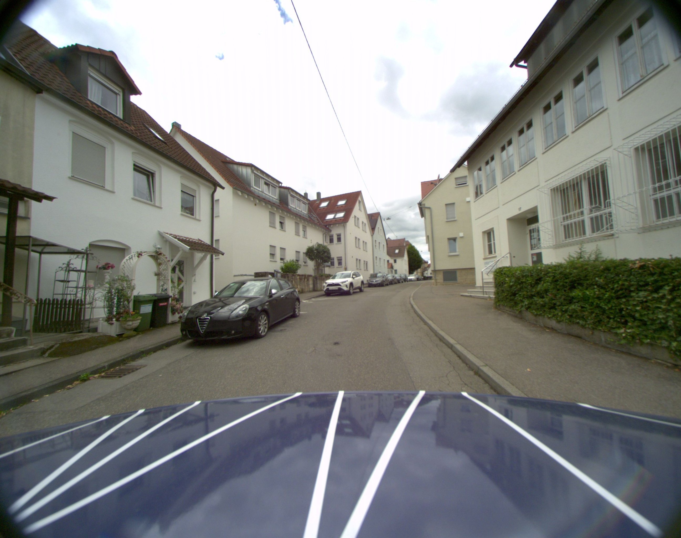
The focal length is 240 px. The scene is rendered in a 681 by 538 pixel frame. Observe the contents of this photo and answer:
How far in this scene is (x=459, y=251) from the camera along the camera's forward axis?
1954cm

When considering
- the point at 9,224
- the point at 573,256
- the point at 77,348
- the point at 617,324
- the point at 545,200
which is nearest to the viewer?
the point at 617,324

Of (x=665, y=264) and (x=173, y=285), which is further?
(x=173, y=285)

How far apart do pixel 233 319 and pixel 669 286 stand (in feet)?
21.9

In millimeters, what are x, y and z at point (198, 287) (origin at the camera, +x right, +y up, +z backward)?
(-6166, -694, -10273)

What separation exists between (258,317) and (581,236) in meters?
10.1

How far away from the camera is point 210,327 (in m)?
4.92

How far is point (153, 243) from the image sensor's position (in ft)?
27.6

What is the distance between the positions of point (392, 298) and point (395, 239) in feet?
187

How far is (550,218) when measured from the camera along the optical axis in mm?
8223

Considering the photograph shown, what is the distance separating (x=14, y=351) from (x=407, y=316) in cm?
908

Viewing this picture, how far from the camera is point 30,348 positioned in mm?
4712

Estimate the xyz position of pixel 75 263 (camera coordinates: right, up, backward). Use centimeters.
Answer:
(-701, 22, -630)

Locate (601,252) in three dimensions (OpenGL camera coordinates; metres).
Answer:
(7.14, 0.52, -6.57)

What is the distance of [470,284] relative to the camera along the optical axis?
1926 cm

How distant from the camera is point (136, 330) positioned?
575 cm

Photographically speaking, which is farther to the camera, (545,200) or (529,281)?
(545,200)

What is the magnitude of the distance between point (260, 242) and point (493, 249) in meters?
14.9

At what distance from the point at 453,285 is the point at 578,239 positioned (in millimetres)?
12282

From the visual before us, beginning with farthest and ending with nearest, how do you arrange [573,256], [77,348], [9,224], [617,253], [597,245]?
[573,256], [597,245], [617,253], [9,224], [77,348]

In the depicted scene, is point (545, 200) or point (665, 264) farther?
point (545, 200)

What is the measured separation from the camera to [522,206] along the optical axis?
9.60 m

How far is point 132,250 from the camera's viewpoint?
772cm
